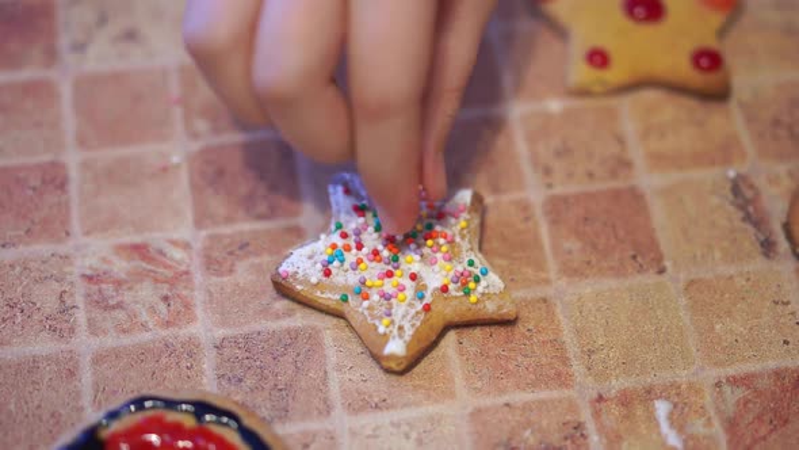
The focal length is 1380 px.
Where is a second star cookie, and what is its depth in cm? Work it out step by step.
Pixel: (397, 274)
Opposite edges: (283, 260), (505, 290)
Size in pixels = sqrt((505 - 283)**2 + (290 - 260)**2) = 224 px
Actual size ~ 6.8 cm
Depth = focal length * actual size / size in pixels = 1380 * 6.8 / 224 = 41.9 cm
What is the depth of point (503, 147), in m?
0.46
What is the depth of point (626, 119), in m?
0.47
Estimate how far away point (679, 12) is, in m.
0.48
